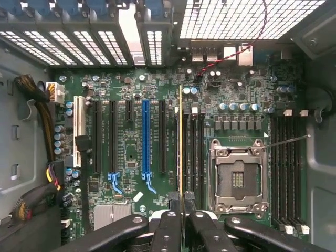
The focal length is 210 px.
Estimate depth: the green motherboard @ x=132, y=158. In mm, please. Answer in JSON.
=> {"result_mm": 261}
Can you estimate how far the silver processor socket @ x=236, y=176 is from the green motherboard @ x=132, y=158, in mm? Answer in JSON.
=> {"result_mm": 134}
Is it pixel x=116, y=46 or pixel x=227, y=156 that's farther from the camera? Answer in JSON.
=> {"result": "pixel x=227, y=156"}
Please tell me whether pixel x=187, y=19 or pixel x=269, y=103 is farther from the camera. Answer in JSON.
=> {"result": "pixel x=269, y=103"}
